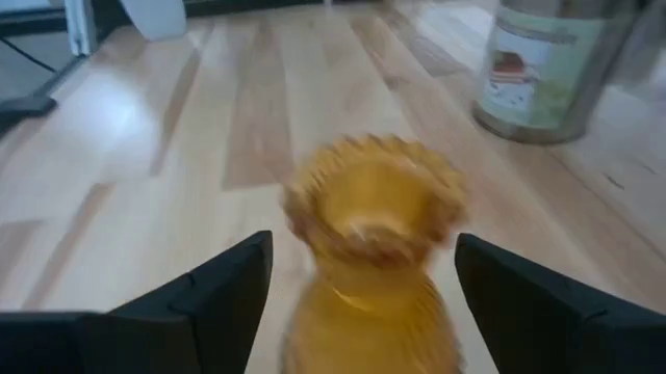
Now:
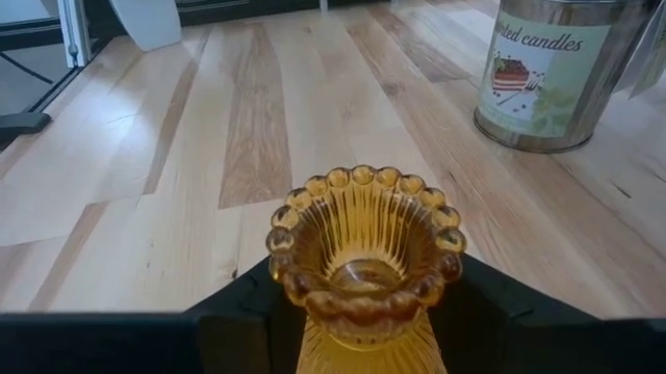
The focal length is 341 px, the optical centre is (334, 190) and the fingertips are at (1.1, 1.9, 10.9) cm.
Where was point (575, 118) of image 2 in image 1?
[570, 111]
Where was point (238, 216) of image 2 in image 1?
[242, 198]
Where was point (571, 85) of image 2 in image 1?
[566, 78]
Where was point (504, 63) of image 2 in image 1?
[502, 56]
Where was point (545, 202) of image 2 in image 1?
[540, 191]
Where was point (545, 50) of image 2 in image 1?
[542, 43]
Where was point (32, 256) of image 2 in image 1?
[39, 232]
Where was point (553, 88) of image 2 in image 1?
[548, 81]
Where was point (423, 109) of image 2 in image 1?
[422, 102]
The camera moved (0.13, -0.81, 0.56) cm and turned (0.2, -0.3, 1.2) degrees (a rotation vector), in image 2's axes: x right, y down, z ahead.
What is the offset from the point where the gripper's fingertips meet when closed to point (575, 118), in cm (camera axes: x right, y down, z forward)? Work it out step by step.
In image 1: (570, 111)
Lens distortion: small
Corrected for the turn = (570, 111) rotated by (-0.2, 0.3, -1.2) degrees = (571, 107)
Disparity in y = 107 - 118 = -11 px
Pixels from centre = 107 - 190 = -83 px
Depth = (focal length · move down - pixels from centre · move ahead) / disparity = (341 · (-0.81) - (-83) · 0.56) / (-11) = (-276.21 - (-46.48)) / (-11) = -229.73 / (-11) = 20.9 cm
Right of the camera ≈ 15.0 cm
Down from the camera ≈ -4.5 cm
From the fingertips = (right, down, depth) - fingertips = (15.0, -4.5, 20.9) - (1.1, 1.9, 10.9) = (13.9, -6.4, 10.0) cm
Would closing now pinch that exact spot? no
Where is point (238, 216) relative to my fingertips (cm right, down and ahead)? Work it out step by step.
In image 1: (242, 198)
Lens distortion: small
Corrected for the turn = (242, 198) rotated by (-0.2, 0.3, -1.2) degrees = (244, 201)
Disparity in y = 201 - 216 = -15 px
Pixels from centre = 201 - 190 = 11 px
Depth = (focal length · move down - pixels from centre · move ahead) / disparity = (341 · (-0.81) - 11 · 0.56) / (-15) = (-276.21 - 6.16) / (-15) = -282.37 / (-15) = 18.8 cm
Right of the camera = (x - centre x) · depth / focal length = (238 - 334) · 18.8 / 341 = -5.3 cm
Down from the camera = (y - centre y) · depth / focal length = (216 - 190) · 18.8 / 341 = 1.4 cm
From the fingertips = (right, down, depth) - fingertips = (-5.3, 1.4, 18.8) - (1.1, 1.9, 10.9) = (-6.4, -0.5, 7.9) cm
Would closing now pinch that exact spot? no
